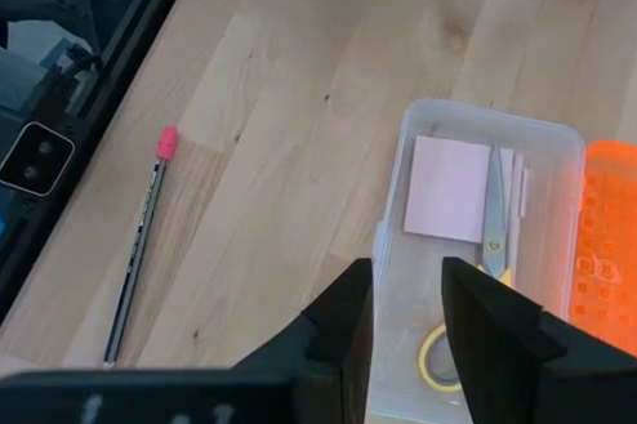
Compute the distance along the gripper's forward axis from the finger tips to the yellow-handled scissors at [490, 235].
19.5 cm
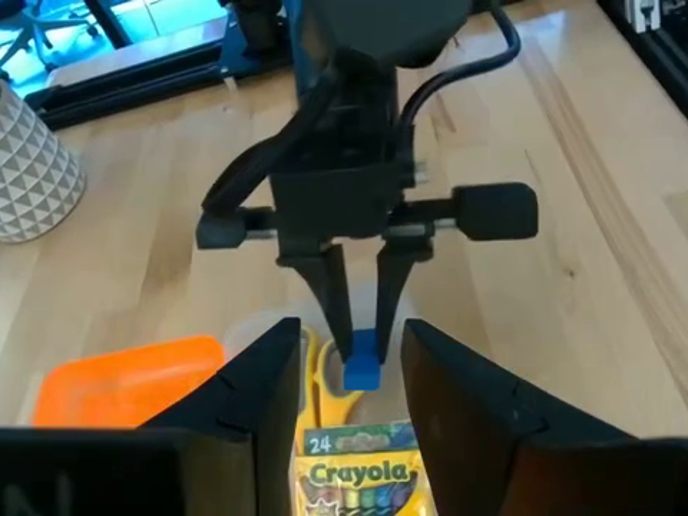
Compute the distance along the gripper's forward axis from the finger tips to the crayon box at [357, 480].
9.2 cm
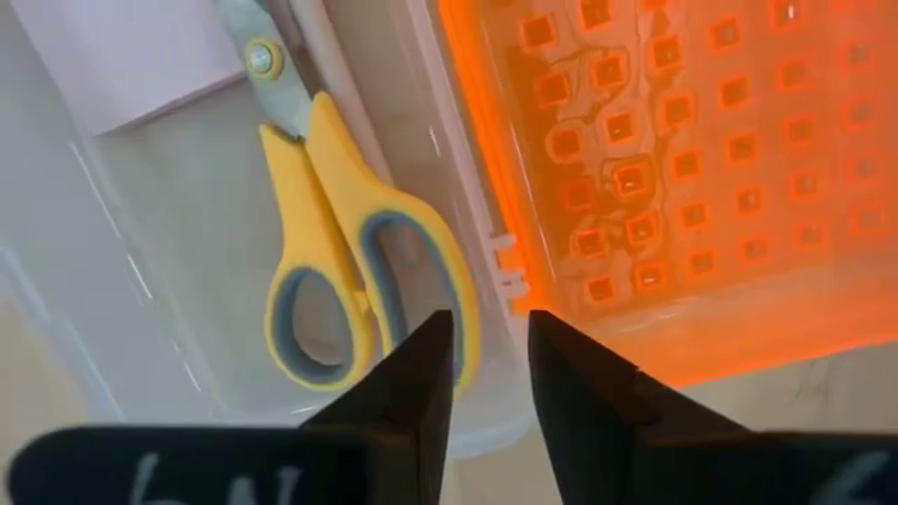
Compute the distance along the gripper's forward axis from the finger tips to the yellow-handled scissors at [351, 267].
3.7 cm
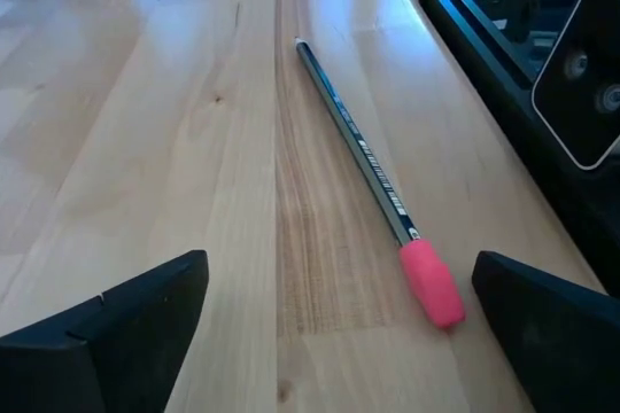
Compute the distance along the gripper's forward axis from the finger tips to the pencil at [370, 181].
3.7 cm
